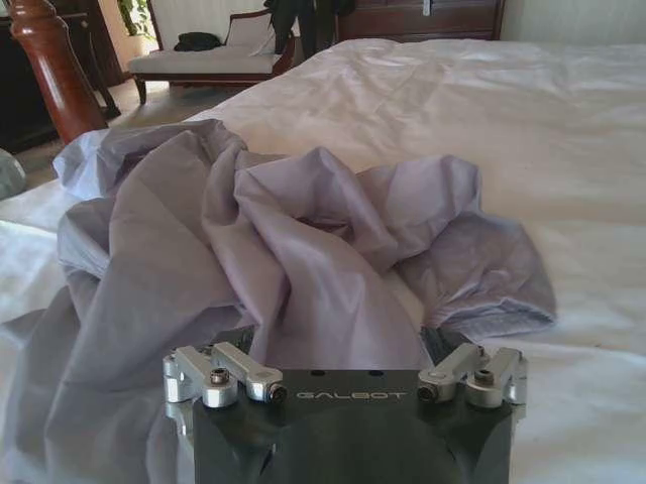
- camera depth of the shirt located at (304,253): 0.3 meters.
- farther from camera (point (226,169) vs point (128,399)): Point (226,169).
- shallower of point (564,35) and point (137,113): Point (564,35).
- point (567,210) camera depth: 0.4 meters.
